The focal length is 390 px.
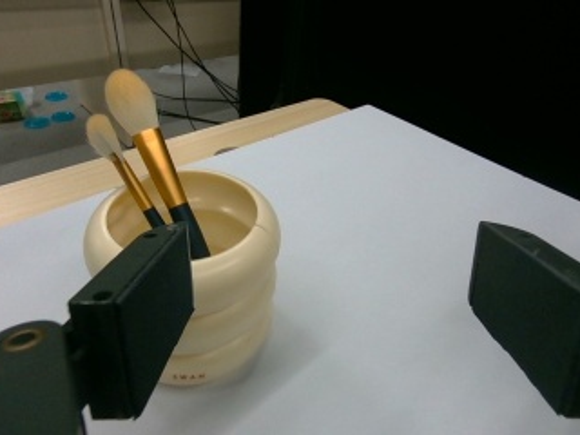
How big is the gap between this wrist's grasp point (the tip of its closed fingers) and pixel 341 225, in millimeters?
263

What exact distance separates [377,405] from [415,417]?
2.3 centimetres

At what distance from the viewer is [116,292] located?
0.222 feet

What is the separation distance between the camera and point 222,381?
9.51 inches

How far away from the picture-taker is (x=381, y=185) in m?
0.435

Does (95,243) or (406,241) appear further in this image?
(406,241)

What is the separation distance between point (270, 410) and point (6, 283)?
21.1 cm

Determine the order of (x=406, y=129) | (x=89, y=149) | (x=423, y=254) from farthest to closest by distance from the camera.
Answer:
(x=89, y=149) → (x=406, y=129) → (x=423, y=254)

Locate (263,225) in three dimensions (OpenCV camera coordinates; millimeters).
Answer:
(-14, 4, 210)

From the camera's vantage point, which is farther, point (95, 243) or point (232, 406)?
point (232, 406)

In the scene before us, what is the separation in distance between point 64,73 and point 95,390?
164.1cm

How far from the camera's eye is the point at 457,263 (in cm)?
34.5

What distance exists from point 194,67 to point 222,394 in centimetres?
240.2

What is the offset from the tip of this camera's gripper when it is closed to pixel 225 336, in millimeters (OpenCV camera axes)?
(-47, 56, 100)

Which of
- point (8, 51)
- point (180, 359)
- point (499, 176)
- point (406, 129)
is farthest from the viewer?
point (8, 51)

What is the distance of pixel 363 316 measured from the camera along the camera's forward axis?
29.1 cm

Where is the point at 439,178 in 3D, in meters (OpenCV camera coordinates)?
(0.175, -0.046, 0.456)

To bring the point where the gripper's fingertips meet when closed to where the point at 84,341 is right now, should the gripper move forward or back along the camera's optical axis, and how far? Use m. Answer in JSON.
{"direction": "back", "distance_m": 0.046}

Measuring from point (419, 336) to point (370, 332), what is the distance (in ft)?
0.118

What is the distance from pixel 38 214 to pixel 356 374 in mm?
323

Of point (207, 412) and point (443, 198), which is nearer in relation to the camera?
point (207, 412)

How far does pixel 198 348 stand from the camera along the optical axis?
0.685ft

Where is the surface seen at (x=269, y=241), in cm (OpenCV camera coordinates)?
(-1.1, 1.3, 20.9)

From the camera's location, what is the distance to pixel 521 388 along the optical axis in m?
0.254

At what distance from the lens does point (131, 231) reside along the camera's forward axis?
0.751 feet

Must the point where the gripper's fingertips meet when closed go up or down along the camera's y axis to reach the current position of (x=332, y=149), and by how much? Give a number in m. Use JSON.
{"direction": "up", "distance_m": 0.092}

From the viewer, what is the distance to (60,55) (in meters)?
1.370
